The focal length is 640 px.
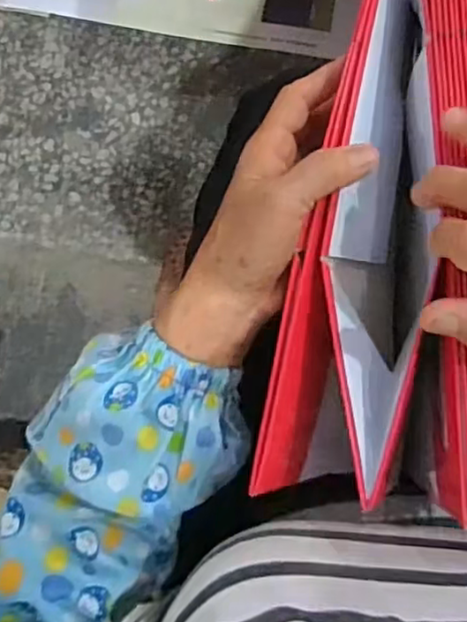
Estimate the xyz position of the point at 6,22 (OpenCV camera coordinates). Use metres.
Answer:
(-0.278, -0.354, 0.761)

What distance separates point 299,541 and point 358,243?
14.7cm

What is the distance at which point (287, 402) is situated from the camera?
0.336 m

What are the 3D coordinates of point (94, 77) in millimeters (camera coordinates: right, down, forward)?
(-172, -290, 770)

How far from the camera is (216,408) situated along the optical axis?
364 mm

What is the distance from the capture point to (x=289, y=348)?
1.083 feet

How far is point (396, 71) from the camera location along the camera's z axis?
361 millimetres

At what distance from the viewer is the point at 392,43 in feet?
1.147

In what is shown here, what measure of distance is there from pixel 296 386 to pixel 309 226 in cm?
8.0

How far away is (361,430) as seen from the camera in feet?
1.049

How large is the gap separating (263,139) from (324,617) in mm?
215

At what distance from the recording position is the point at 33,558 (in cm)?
36.2

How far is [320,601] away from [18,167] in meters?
0.641

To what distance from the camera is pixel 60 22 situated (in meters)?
0.756

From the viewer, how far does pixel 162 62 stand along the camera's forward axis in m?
0.757

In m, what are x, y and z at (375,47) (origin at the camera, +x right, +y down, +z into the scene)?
(0.079, -0.148, 0.329)

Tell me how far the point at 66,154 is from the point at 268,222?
1.788ft

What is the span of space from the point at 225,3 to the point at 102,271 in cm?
35.9
